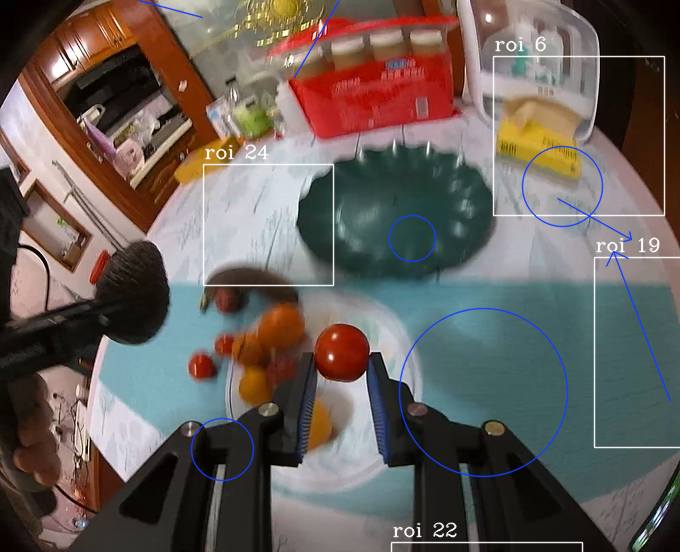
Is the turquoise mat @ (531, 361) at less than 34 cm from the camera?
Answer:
Yes
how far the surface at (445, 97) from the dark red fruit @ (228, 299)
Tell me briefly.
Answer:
Roughly 48.3 cm.
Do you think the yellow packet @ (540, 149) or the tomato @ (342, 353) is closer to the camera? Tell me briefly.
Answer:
The tomato.
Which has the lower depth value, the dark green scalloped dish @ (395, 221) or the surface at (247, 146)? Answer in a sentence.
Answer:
The dark green scalloped dish @ (395, 221) is in front.
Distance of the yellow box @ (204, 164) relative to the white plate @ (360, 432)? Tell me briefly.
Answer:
About 66.3 cm.
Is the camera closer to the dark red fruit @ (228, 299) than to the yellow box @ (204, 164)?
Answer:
Yes
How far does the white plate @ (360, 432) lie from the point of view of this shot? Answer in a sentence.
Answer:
It's 19.9 cm away.
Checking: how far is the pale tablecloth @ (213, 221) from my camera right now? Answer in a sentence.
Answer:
That's 42.5 cm.
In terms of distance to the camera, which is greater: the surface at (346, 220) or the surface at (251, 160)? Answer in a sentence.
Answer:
The surface at (251, 160) is further.
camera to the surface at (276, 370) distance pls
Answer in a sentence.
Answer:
I'd say 22.3 cm.
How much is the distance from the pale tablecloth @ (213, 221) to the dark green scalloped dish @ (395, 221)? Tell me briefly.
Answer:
Roughly 33.2 cm.
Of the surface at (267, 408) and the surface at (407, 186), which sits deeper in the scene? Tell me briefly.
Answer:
Farther: the surface at (407, 186)
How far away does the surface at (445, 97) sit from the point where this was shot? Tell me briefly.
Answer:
Close to 34.1 cm.
